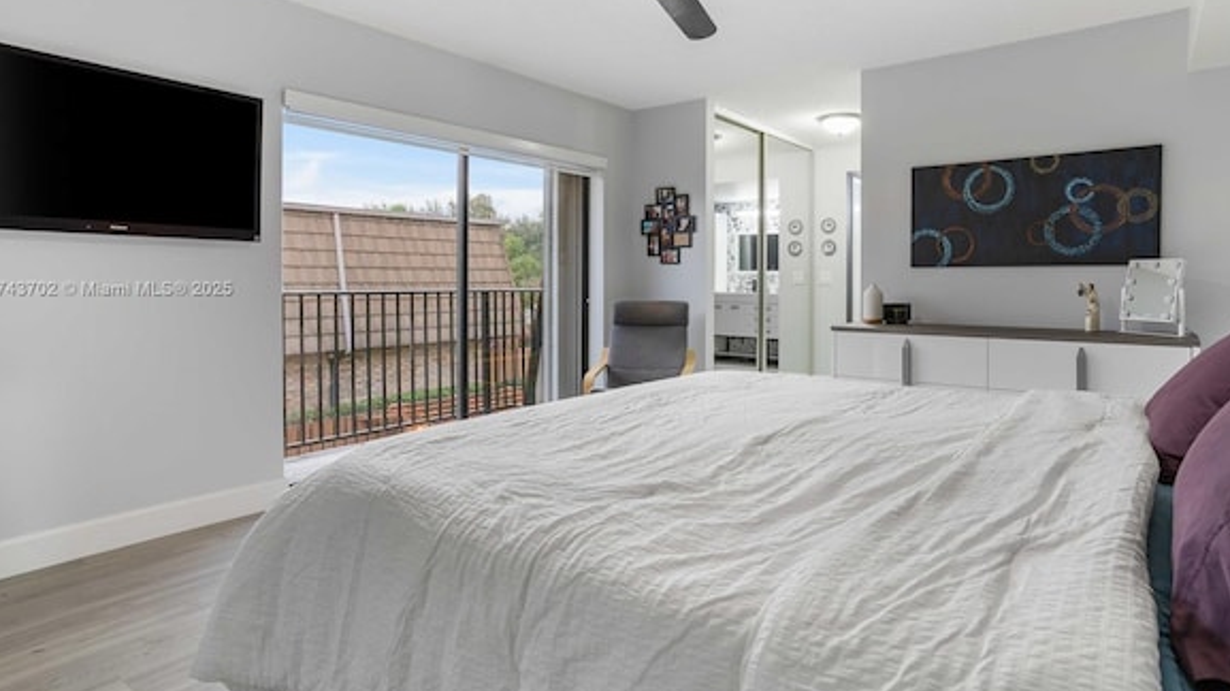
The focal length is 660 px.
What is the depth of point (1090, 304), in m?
3.50
